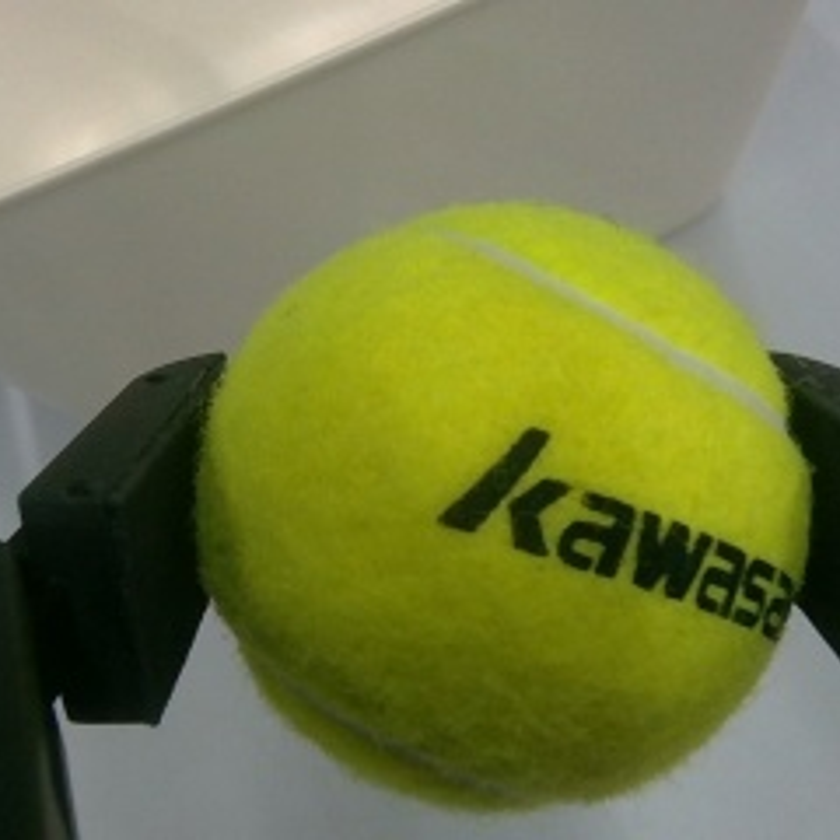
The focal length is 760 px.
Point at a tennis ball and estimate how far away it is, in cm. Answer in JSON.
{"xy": [502, 481], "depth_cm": 6.5}
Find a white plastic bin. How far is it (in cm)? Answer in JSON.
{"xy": [159, 145], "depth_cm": 13.5}
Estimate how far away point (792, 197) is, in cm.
28.0
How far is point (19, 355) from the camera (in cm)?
18.0
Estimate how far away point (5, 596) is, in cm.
6.5
